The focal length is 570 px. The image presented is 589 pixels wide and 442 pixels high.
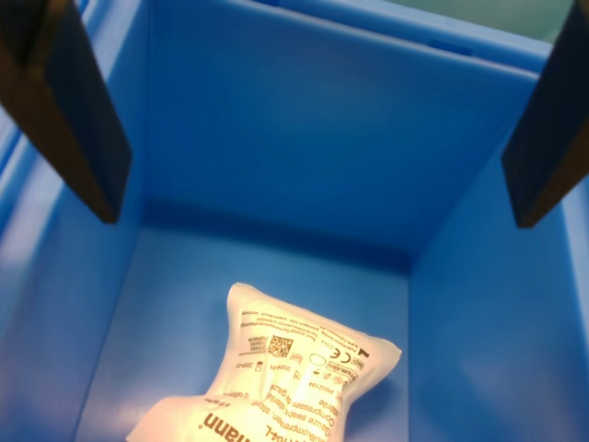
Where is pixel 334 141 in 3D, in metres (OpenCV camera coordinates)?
(0.014, -0.030, 0.216)

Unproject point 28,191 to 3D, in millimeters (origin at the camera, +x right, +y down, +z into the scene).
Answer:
(-63, -7, 135)

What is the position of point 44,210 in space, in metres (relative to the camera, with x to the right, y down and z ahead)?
(-0.059, -0.002, 0.134)

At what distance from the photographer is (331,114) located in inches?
8.07

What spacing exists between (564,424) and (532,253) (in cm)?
4.8

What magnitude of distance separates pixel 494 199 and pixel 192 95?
0.370ft

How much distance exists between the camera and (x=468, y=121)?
0.20m

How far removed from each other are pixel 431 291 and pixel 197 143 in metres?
0.11

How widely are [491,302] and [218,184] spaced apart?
0.12m

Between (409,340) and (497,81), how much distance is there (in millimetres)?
120

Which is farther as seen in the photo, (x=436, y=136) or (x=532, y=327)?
(x=436, y=136)

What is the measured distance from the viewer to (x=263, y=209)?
0.26 m

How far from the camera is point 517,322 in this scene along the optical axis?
165 mm

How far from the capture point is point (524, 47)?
0.583 ft

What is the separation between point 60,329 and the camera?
162 millimetres

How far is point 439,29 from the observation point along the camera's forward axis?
174 millimetres

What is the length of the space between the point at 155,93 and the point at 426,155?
10.3 cm

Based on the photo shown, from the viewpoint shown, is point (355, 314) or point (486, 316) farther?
point (355, 314)

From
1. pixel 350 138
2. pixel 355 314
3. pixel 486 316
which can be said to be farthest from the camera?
pixel 355 314

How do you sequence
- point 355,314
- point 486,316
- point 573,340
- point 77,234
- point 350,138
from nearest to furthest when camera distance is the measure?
point 573,340 < point 77,234 < point 486,316 < point 350,138 < point 355,314

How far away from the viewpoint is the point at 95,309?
20.0cm

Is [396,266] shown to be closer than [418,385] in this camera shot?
No

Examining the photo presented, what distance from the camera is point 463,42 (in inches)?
6.94
